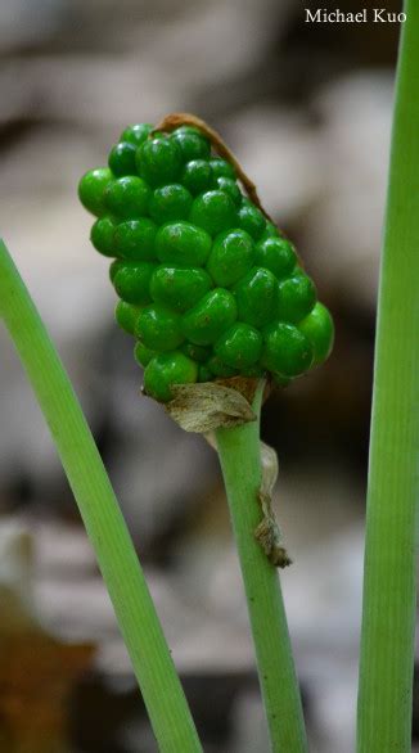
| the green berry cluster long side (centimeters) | 4.3 |
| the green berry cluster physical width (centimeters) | 2.7 |
